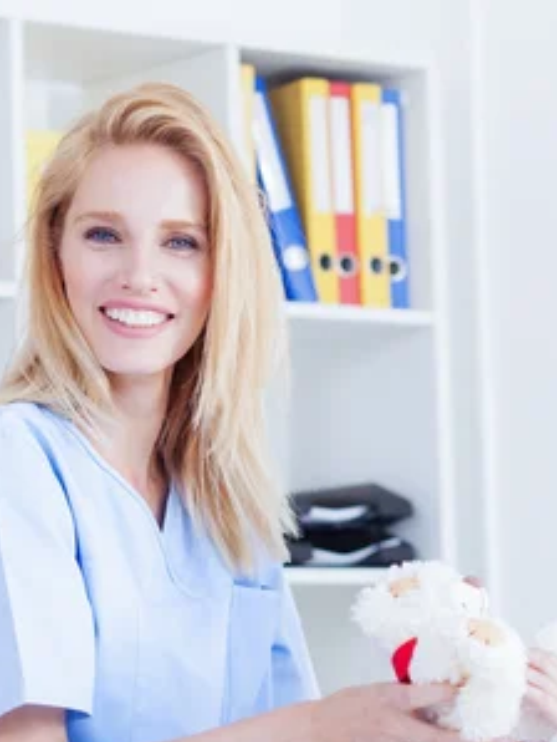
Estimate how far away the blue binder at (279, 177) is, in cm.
340.0
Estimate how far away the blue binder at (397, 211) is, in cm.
352.3
